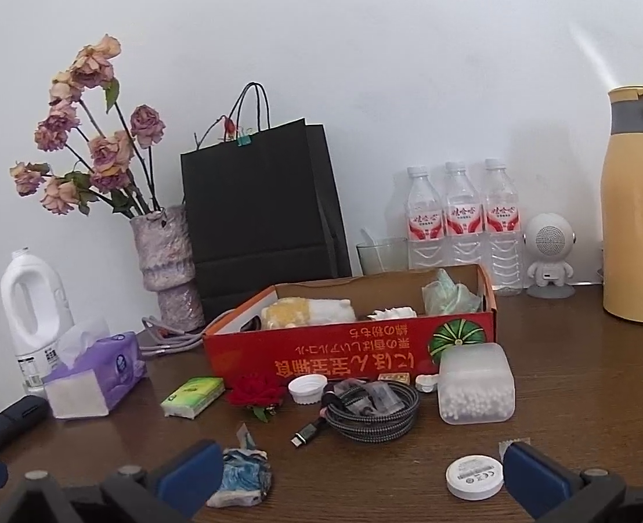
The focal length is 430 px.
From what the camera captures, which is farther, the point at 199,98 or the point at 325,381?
the point at 199,98

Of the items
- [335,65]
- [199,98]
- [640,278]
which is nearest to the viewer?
[640,278]

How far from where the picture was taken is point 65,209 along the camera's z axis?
2.268 ft

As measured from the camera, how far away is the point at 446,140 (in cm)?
68.3

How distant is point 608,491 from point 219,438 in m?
0.37

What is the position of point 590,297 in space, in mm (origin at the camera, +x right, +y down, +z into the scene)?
(414, 41, 577)

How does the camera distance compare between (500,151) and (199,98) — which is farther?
(199,98)

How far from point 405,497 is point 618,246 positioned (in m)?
0.43

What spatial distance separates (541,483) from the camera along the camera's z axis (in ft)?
0.29

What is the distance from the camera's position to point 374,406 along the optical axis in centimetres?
37.5

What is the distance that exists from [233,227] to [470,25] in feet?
1.73

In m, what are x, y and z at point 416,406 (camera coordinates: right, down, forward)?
(0.080, 0.122, 0.344)

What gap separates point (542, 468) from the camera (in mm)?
88

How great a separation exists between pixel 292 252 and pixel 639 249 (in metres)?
0.50

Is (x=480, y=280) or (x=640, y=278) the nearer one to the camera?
(x=640, y=278)

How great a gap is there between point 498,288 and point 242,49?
2.100ft

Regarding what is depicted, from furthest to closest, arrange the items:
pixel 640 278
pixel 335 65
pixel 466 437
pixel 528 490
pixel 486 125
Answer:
pixel 335 65 → pixel 486 125 → pixel 640 278 → pixel 466 437 → pixel 528 490

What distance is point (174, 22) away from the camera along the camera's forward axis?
78.2 cm

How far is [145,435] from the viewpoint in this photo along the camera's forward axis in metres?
0.41

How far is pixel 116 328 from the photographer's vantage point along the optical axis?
3.227ft

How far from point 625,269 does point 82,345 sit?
72.1 cm

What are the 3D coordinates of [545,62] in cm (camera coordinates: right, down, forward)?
(35.7, -35.4, 60.3)

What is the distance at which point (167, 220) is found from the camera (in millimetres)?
752
